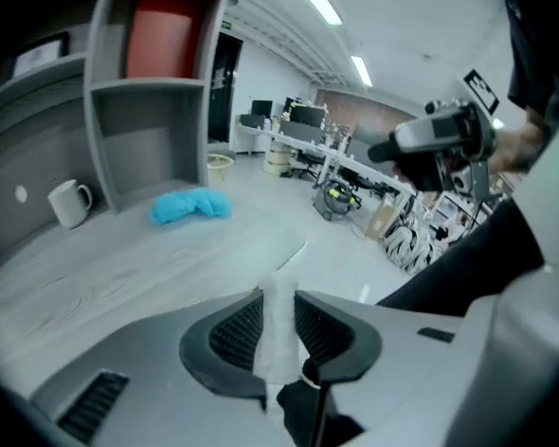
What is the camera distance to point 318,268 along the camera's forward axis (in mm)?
1209

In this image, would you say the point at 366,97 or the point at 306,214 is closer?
the point at 306,214

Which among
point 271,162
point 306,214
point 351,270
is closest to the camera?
point 351,270

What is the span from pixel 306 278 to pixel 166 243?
3.473 feet

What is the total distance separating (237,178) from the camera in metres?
2.297

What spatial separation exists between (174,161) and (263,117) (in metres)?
2.645

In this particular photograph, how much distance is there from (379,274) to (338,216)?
2.808 feet

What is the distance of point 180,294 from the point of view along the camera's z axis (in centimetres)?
16.6

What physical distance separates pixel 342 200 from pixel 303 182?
1.285 m

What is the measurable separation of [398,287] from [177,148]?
1965mm

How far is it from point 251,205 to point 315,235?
1.281 meters

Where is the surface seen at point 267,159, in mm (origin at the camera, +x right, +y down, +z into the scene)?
(-234, -1267, 2675)

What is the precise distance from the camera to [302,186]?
2599 millimetres

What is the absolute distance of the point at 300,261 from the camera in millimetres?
1224

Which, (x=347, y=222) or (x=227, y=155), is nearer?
(x=347, y=222)

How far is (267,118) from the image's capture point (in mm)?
2355

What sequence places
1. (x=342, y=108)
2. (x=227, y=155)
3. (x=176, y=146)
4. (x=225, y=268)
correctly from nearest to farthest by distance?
1. (x=225, y=268)
2. (x=176, y=146)
3. (x=227, y=155)
4. (x=342, y=108)

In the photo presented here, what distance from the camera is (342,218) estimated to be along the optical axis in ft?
6.137

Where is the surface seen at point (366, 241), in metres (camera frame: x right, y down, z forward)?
(1.099, 0.228, 1.654)

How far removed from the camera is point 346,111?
3.676 m

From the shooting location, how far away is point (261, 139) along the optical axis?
365.8 centimetres

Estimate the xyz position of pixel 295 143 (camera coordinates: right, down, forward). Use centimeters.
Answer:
(25.1, -127.9, 209.2)
